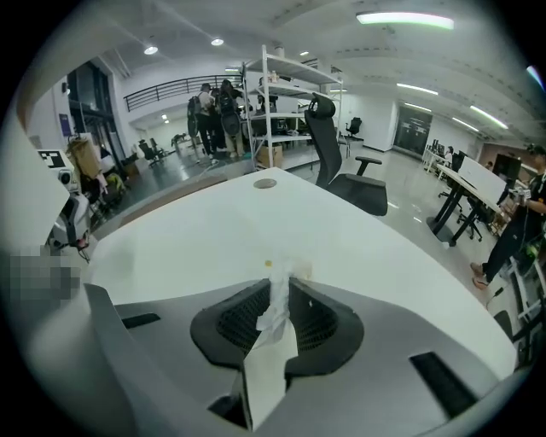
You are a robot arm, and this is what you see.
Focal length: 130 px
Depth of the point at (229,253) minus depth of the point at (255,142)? -1949mm
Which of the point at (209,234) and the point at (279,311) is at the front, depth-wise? the point at (279,311)
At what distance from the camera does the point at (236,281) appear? 134mm
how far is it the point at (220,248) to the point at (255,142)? 2408mm
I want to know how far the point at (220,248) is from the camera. 169mm
